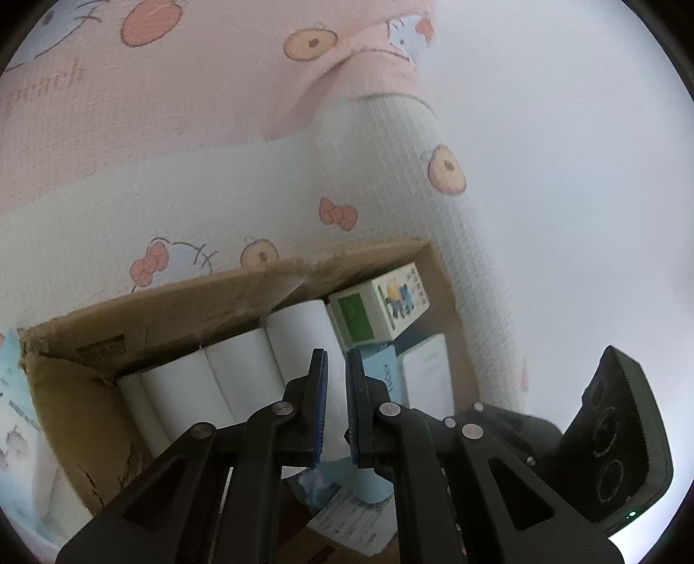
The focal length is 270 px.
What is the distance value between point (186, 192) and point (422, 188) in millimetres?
263

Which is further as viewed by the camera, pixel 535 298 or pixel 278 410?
pixel 535 298

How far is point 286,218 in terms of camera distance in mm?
334

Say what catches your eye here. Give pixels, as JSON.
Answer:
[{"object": "cardboard box", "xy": [182, 313]}]

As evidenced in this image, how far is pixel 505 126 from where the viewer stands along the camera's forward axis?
26.7cm

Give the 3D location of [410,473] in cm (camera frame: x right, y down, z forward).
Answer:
(1.6, 4.4, 5.1)

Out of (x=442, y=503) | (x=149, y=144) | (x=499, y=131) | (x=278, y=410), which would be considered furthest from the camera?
(x=499, y=131)

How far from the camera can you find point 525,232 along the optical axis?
29.4 centimetres

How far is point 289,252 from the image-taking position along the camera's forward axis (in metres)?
0.337

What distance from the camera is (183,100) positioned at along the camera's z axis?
0.223 m

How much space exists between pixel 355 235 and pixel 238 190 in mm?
163

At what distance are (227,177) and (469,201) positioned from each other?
28.9cm

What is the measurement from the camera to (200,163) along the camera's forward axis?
0.275m

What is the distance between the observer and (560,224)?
0.272 metres

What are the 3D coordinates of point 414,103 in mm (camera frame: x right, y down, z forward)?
(77, -203, 234)

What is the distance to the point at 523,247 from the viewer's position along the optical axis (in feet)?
0.969

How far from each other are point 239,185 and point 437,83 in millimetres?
313

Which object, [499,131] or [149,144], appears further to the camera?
[499,131]
